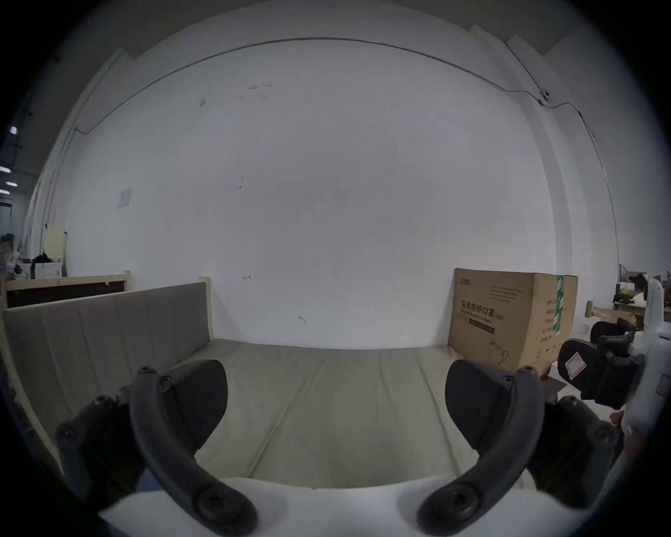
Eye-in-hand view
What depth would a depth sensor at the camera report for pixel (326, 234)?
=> Pixel (326, 234) sits about 42.9 in away.
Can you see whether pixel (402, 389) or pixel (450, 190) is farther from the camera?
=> pixel (450, 190)
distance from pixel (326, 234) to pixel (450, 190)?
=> It's about 33.8 in.
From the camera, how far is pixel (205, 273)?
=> 42.4 in.
